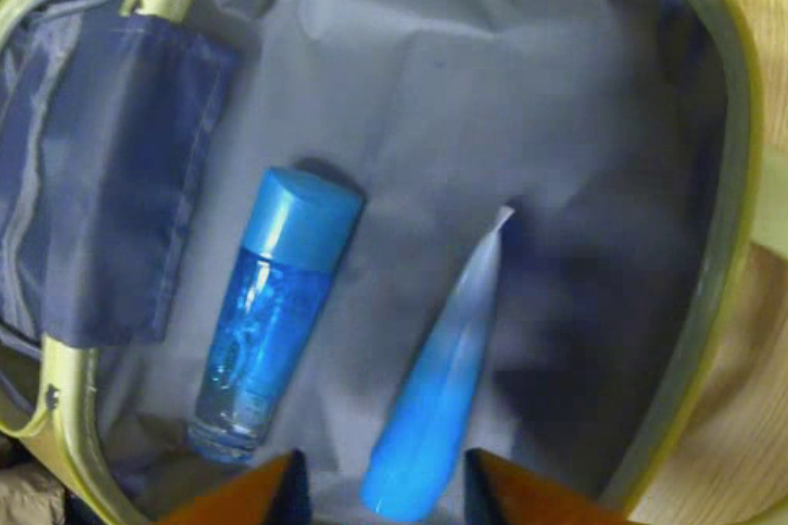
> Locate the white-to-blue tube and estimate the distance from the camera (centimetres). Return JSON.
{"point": [442, 374], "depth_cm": 15.4}
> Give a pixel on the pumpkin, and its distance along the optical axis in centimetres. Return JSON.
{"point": null, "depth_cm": null}
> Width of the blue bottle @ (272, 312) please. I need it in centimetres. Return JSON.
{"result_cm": 3.5}
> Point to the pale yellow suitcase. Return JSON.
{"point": [733, 139]}
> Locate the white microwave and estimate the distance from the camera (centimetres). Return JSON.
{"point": null, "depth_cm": null}
